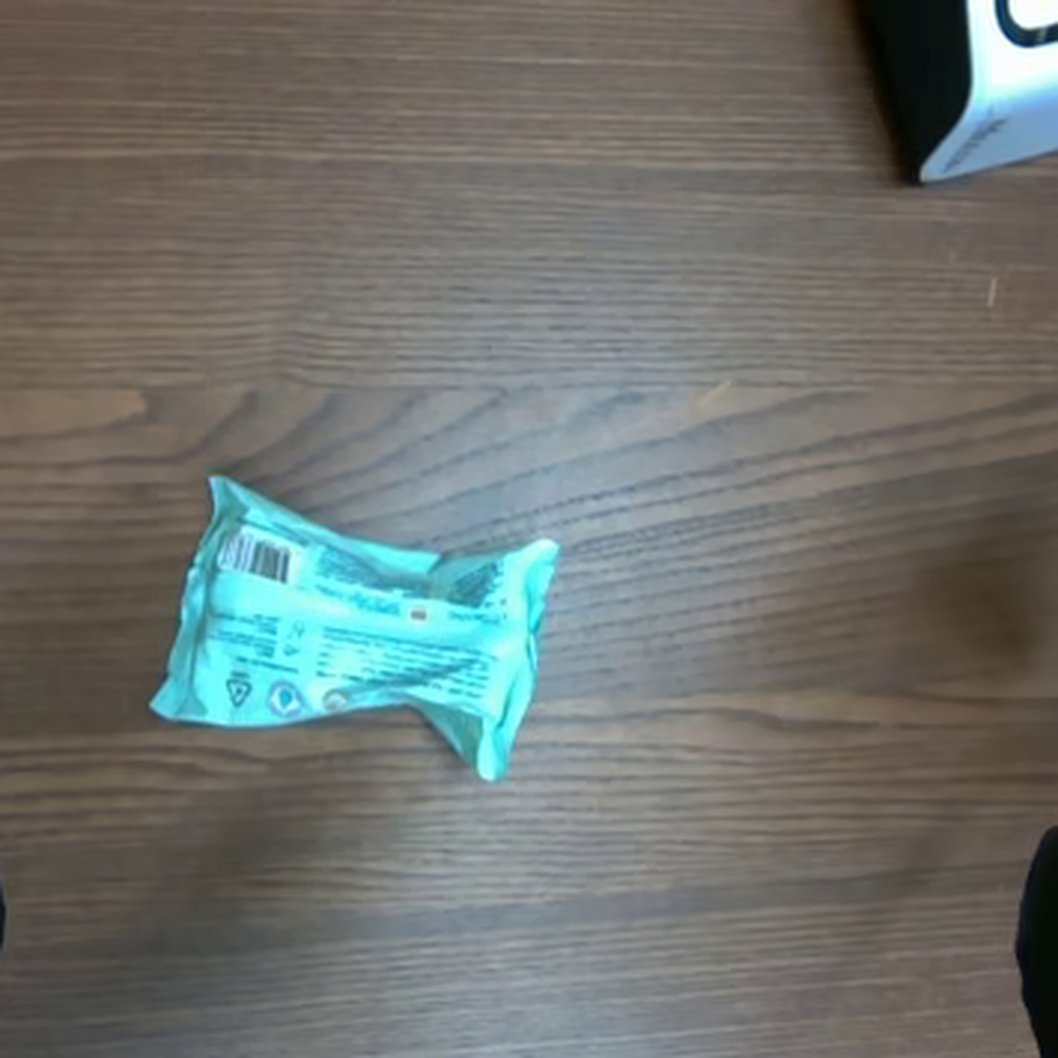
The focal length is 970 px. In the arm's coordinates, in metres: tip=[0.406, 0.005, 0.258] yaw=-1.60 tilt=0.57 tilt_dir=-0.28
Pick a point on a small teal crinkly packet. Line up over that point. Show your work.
Small teal crinkly packet: pixel (359, 624)
Going straight down, the gripper lands at: (380, 705)
Gap right in the picture ≈ -0.008 m
Gap up in the picture ≈ 0.028 m
Picture right, in the arm's axes = (cos(yaw), sin(yaw)) = (cos(-1.60), sin(-1.60)) = (-0.029, -1.000)
Picture up, in the arm's axes = (-sin(yaw), cos(yaw)) = (1.000, -0.029)
Move = gap right × picture right + gap up × picture up = -0.008 × (-0.029, -1.000) + 0.028 × (1.000, -0.029) = (0.028, 0.007) m
New position = tip + move = (0.406, 0.005) + (0.028, 0.007) = (0.434, 0.012) m
Distance to move = √(0.028² + 0.007²) = 0.029 m
Lined up before moving (within 0.02 m)? 0.029 ≥ 0.02, so no
